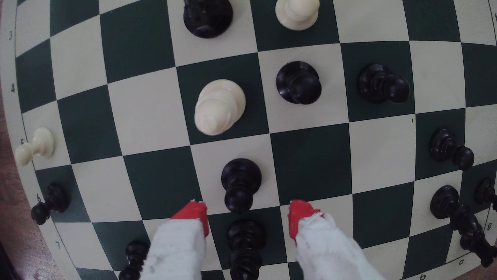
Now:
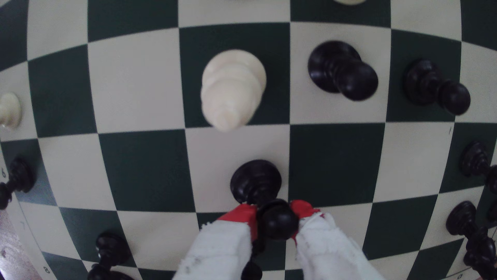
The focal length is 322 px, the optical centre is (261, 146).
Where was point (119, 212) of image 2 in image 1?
[144, 221]
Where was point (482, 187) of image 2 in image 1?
[460, 171]
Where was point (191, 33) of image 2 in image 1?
[186, 70]
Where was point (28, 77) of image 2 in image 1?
[59, 114]
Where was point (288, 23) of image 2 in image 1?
[256, 53]
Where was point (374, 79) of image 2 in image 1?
[317, 85]
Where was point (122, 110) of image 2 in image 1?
[140, 135]
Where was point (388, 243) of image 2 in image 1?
[376, 230]
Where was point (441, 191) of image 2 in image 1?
[417, 178]
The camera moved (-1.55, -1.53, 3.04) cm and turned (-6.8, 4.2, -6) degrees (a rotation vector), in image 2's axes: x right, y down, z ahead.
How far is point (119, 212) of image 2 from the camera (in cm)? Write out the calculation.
Match in image 1: (144, 221)
Lens distortion: too large to triangulate
Depth ≈ 12.7 cm
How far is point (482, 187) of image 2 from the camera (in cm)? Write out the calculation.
Match in image 1: (460, 171)
Lens distortion: too large to triangulate
Depth ≈ 13.2 cm
